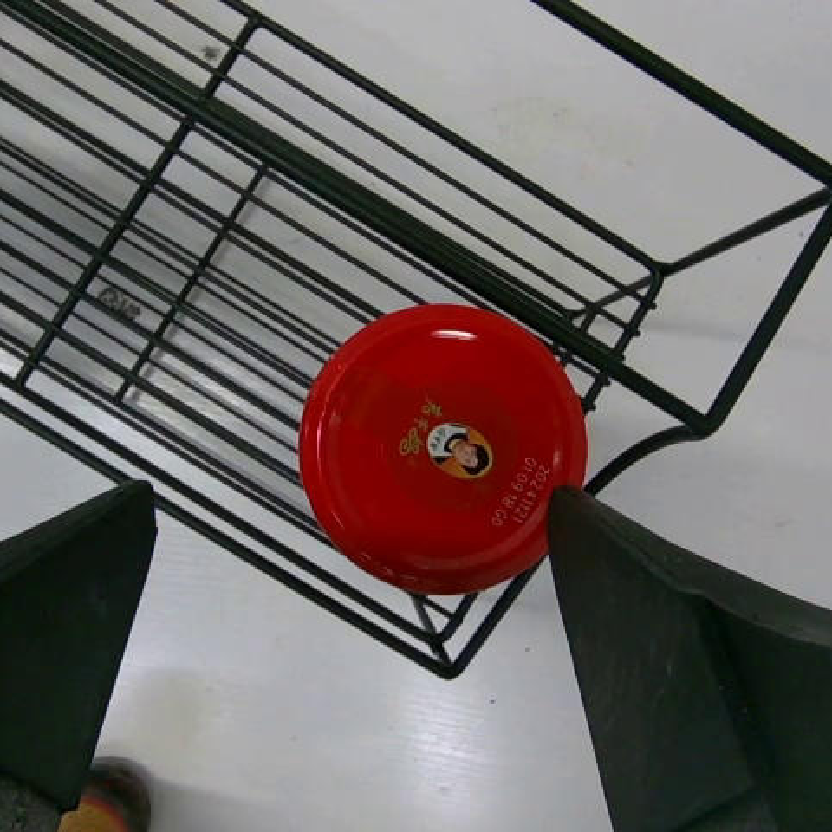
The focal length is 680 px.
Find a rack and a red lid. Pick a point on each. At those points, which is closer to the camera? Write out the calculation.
Rack: at (191, 273), depth ~ 42.2 cm
Red lid: at (446, 429), depth ~ 15.3 cm
Compare the depths: 15.3 < 42.2
Closer: red lid
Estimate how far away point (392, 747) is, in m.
0.42
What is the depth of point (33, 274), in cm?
41.9
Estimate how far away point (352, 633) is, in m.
0.42
